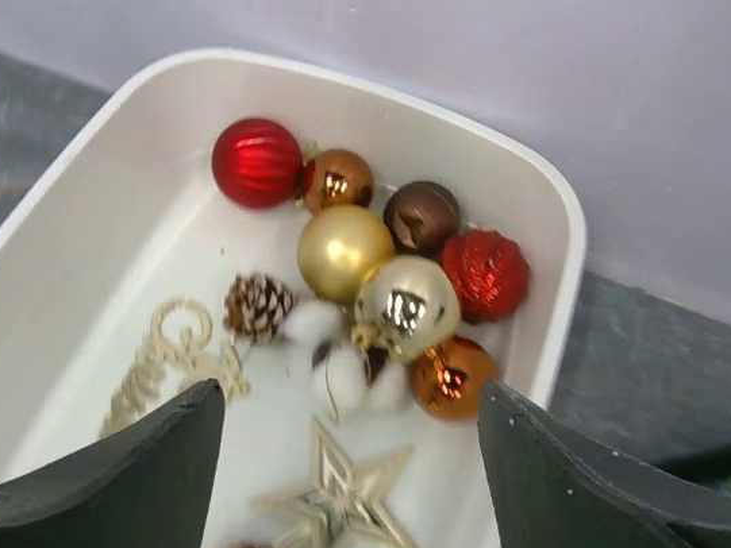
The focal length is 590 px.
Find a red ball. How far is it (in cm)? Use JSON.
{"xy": [256, 162], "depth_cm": 34.8}
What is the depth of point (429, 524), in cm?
31.0
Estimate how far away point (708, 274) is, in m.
0.35
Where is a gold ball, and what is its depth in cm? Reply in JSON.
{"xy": [342, 249], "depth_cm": 32.3}
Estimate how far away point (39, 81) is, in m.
0.44
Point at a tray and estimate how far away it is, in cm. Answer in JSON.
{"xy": [569, 258], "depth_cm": 29.2}
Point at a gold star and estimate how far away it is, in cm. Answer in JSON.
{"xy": [346, 504], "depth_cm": 31.3}
